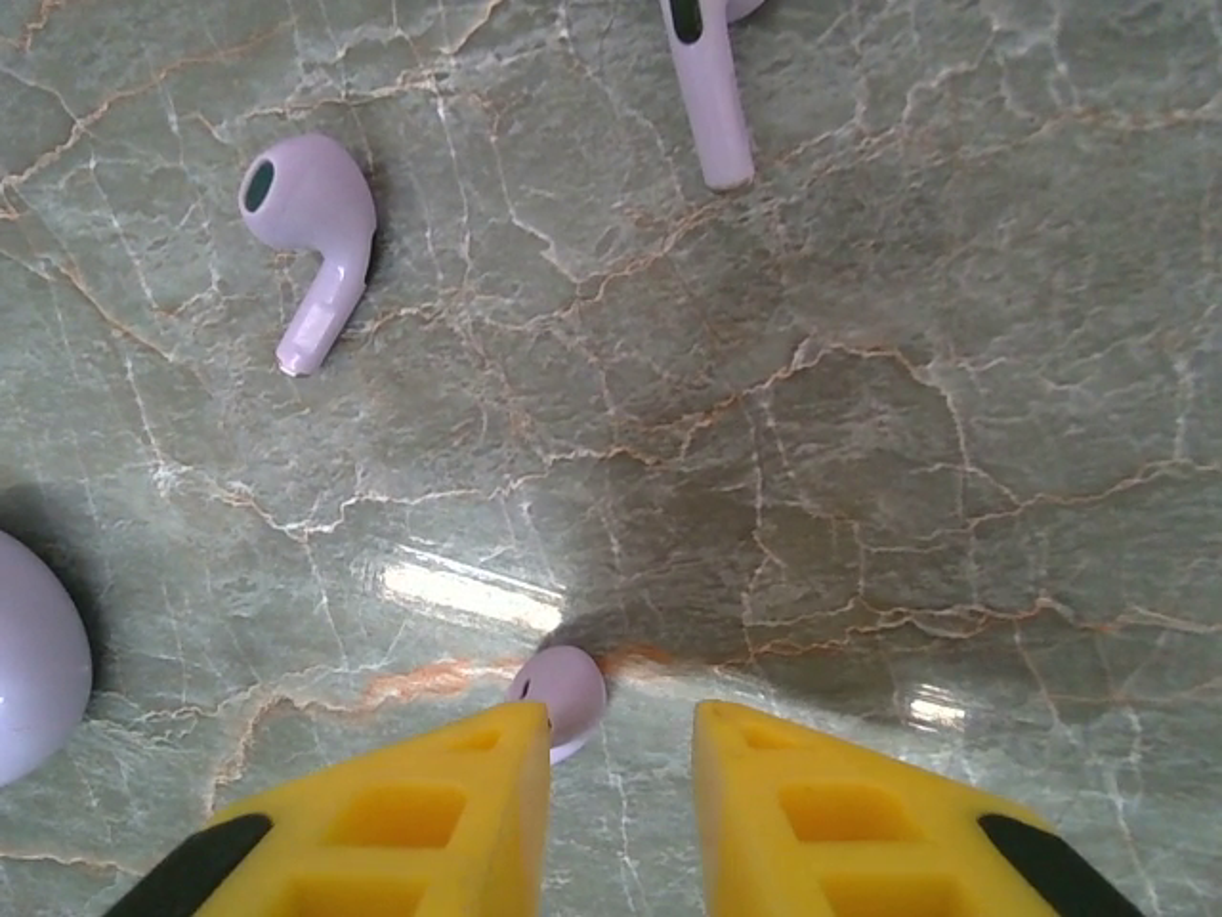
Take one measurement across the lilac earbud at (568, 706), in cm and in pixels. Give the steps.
Physical size ~ 1.4 cm
Edges: (532, 655), (590, 736)
Apparent size = sqrt((590 - 532)**2 + (736 - 655)**2) = 100 px
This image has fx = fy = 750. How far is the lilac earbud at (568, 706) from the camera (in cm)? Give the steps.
Depth = focal length * physical size / apparent size = 750 * 1.4 / 100 = 10.5 cm
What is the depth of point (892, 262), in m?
0.089
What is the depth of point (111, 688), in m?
0.137
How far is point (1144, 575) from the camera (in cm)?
9.0
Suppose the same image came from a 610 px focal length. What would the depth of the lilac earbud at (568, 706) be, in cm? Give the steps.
Depth = focal length * physical size / apparent size = 610 * 1.4 / 100 = 8.5 cm
